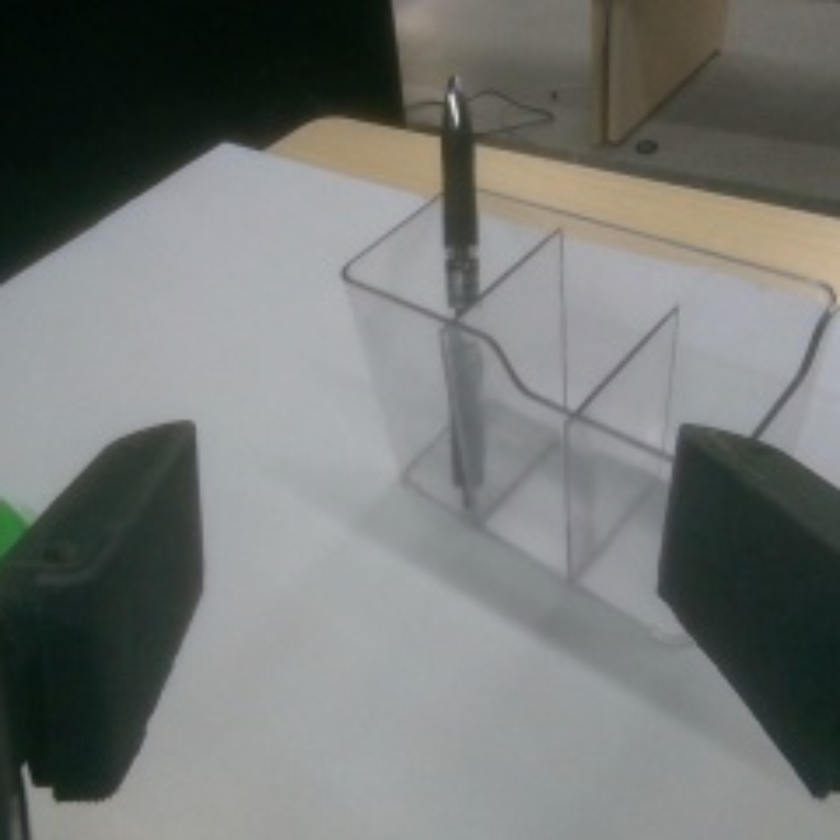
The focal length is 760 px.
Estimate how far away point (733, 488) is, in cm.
8.6
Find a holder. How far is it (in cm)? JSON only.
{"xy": [540, 411], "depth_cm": 20.8}
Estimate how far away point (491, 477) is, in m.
0.25
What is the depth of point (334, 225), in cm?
45.9
